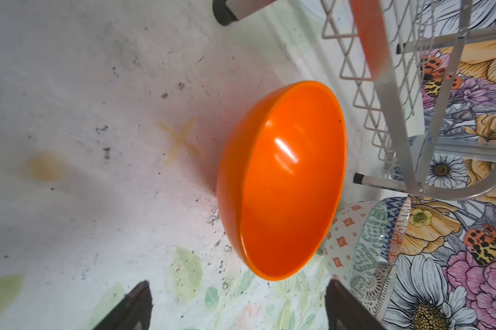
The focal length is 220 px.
Question: If this photo were rotated 90 degrees clockwise, would the dish rack at x=383, y=26 end up nearer the bottom or top?
Answer: bottom

Question: If you cut the picture in two and binned the half with the part of the dish rack at x=383, y=26, which half, left or right, did you bin?
Answer: right

